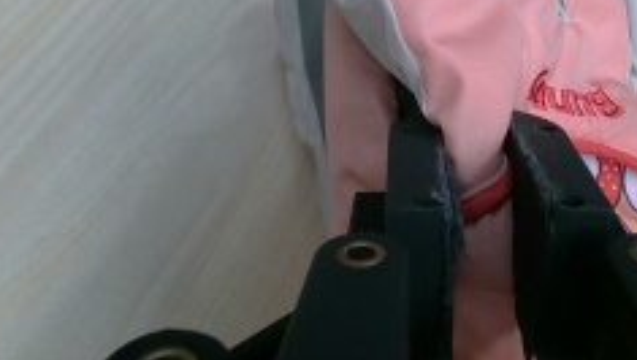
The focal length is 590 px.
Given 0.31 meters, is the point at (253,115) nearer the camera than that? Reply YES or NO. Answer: YES.
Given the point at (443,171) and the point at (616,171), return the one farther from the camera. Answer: The point at (616,171) is further.
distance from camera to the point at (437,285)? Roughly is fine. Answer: About 0.08 meters.
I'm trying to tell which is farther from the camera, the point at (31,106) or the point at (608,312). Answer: The point at (31,106) is deeper.
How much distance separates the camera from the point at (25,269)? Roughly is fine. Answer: About 0.20 meters from the camera.
